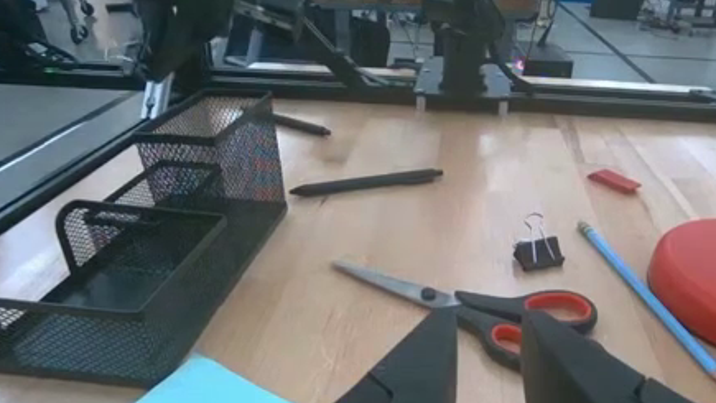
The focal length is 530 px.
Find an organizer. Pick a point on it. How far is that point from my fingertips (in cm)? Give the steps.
Where the fingertips would meet: at (490, 346), depth ≈ 10.9 cm
Organizer: at (160, 244), depth ≈ 33.7 cm
Forward = object depth - fingertip depth = 33.7 - 10.9 = 22.8 cm
Right of the fingertips ≈ -18.9 cm
Down from the fingertips ≈ -2.6 cm
Straight-line distance = √(forward² + right² + down²) = √(22.8² + (-18.9)² + (-2.6)²) = 29.7 cm
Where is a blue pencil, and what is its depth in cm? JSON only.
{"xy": [682, 334], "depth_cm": 32.2}
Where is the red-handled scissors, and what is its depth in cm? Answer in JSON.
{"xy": [489, 314], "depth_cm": 32.5}
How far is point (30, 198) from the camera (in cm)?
44.2
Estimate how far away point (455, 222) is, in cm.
44.0
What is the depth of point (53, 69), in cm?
72.4
